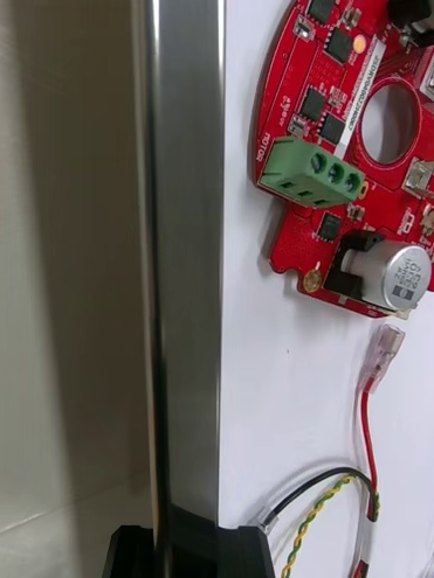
In this photo, of the spot at (94, 492) and the spot at (7, 37), the one closer to the camera is the spot at (7, 37).
Measured from the camera, the spot at (121, 246) is 9.2 centimeters away.
The camera sees the spot at (314, 49) at a depth of 11.0 centimeters.
The distance from the camera to the spot at (302, 160) is 10.2 centimeters.
Seen from the camera, the spot at (143, 451) lies at a depth of 10.8 centimeters.
The spot at (282, 530) appears at a camera distance of 16.0 centimeters.
Measured point to point, the spot at (121, 246) and the spot at (7, 37) are 3.9 centimeters apart.
